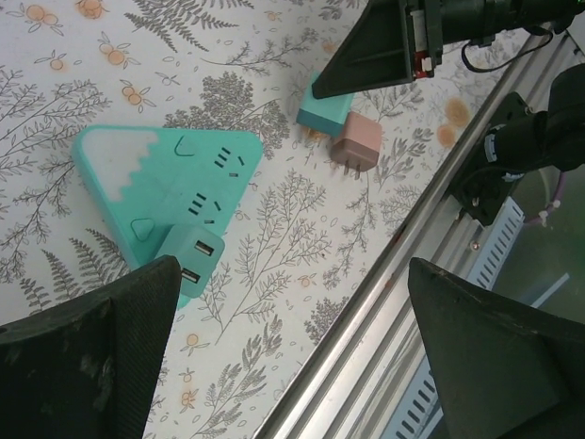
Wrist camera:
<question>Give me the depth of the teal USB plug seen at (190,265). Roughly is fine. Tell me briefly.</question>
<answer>Its depth is about 0.22 m.</answer>
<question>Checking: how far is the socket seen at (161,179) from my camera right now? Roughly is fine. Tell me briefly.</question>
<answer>I'd estimate 0.26 m.</answer>
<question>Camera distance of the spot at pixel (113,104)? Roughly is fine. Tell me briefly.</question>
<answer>Roughly 0.29 m.</answer>
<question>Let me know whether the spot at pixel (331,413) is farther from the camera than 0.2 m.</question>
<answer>yep</answer>
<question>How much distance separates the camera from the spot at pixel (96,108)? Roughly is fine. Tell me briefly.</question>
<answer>It's about 0.28 m away.</answer>
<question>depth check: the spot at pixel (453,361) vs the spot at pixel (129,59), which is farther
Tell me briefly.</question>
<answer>The spot at pixel (129,59) sits farther back.</answer>
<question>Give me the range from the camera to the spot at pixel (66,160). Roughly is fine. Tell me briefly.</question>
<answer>Maybe 0.27 m.</answer>
